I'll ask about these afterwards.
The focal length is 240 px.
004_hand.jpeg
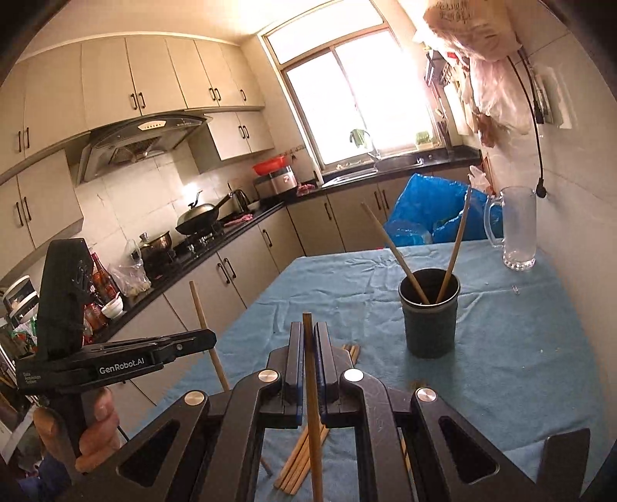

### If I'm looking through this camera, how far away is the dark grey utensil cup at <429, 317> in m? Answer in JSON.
{"estimate_m": 0.243}

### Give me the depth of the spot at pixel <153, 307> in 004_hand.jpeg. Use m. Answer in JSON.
{"estimate_m": 0.888}

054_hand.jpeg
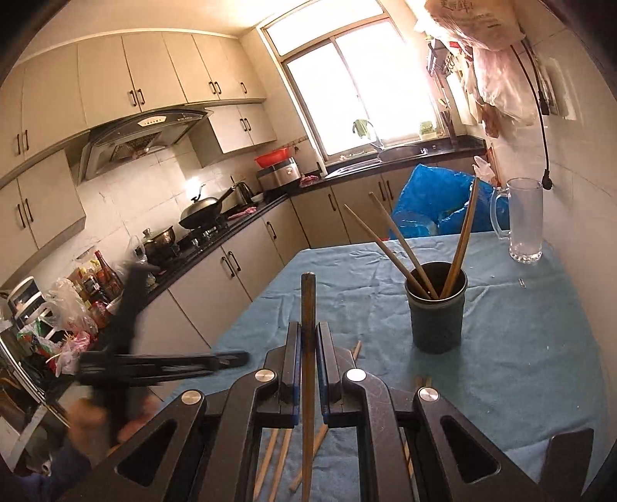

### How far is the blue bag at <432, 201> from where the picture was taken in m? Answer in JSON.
{"estimate_m": 0.707}

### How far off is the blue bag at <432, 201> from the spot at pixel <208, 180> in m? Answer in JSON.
{"estimate_m": 1.695}

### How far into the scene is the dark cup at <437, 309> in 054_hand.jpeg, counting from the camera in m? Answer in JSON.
{"estimate_m": 0.231}

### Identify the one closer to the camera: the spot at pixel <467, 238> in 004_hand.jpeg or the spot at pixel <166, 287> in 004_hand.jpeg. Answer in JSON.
{"estimate": "spot at pixel <467, 238> in 004_hand.jpeg"}

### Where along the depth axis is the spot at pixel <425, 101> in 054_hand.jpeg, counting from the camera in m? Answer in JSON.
{"estimate_m": 1.364}

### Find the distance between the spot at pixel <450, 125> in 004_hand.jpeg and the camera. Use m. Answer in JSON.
{"estimate_m": 1.254}

